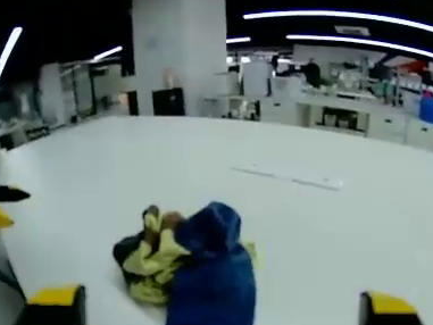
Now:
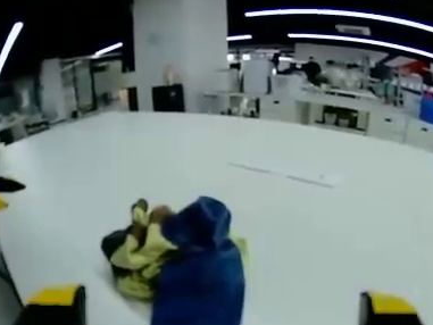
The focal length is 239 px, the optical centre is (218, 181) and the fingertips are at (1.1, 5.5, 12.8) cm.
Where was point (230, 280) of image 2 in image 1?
[241, 284]
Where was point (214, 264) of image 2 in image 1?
[226, 268]
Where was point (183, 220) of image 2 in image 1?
[195, 226]
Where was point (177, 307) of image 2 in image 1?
[191, 312]
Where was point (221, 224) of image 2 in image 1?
[232, 229]
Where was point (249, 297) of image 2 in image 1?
[260, 301]
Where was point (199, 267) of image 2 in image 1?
[212, 272]
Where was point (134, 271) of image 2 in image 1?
[147, 276]
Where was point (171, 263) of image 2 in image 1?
[184, 268]
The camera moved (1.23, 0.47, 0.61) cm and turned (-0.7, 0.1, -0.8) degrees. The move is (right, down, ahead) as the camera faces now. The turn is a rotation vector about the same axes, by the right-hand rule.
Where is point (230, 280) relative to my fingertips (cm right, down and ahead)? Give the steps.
Match in image 1: (241, 284)
Lens distortion: small
Without the rotation = (241, 284) rotated by (0.7, -0.1, 0.8) degrees = (239, 281)
Parallax in x = 239 - 230 = 9 px, too small to triangulate
Depth ≈ 26.3 cm
Right of the camera ≈ 1.3 cm
Down from the camera ≈ 11.6 cm
Offset = (right, down, depth) - fingertips = (1.3, 11.6, 26.3) - (1.1, 5.5, 12.8) = (0.2, 6.1, 13.5) cm
Is that point where the fingertips would close? no
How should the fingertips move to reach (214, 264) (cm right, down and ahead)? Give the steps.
Match in image 1: (226, 268)
Lens distortion: too large to triangulate
Depth ≈ 26.6 cm
Right of the camera ≈ -0.5 cm
Down from the camera ≈ 9.7 cm
Offset = (right, down, depth) - fingertips = (-0.5, 9.7, 26.6) - (1.1, 5.5, 12.8) = (-1.6, 4.2, 13.8) cm
Is that point where the fingertips would close? no
